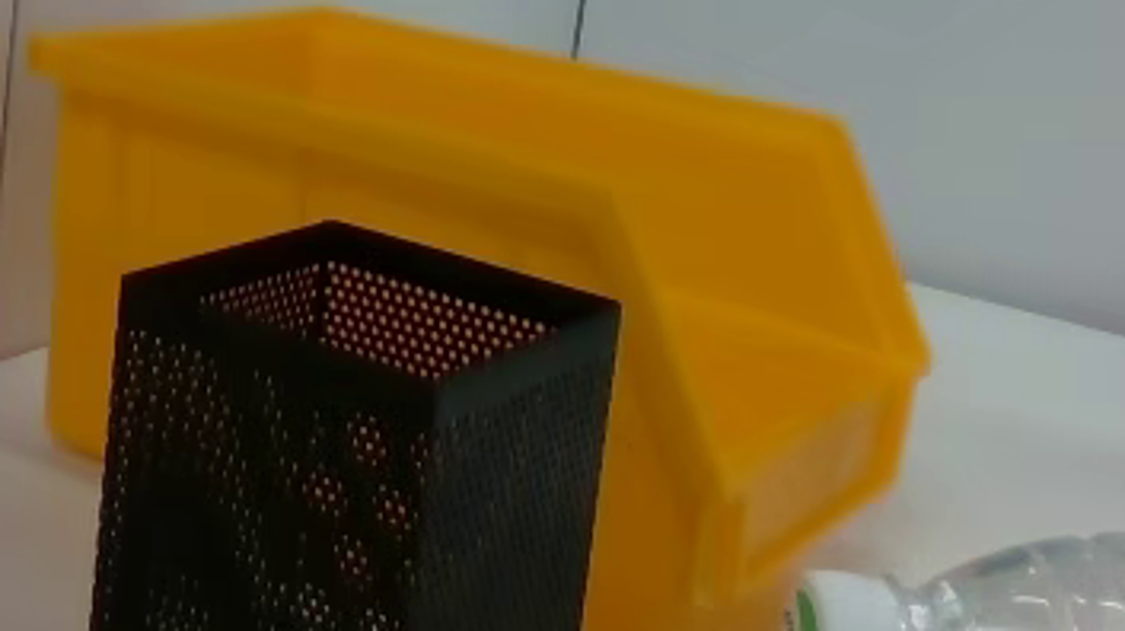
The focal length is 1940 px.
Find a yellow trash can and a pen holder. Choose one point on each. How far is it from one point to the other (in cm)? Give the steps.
Yellow trash can: pixel (562, 205), depth ≈ 43.4 cm
Pen holder: pixel (352, 556), depth ≈ 33.3 cm
Gap across the image ≈ 7.3 cm
Depth gap = 43.4 - 33.3 = 10.1 cm
Straight-line distance = √(gap across the image² + depth gap²) = √(7.3² + 10.1²) = 12.5 cm
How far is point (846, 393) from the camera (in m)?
0.488
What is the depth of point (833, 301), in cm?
53.0
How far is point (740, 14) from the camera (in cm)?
88.2
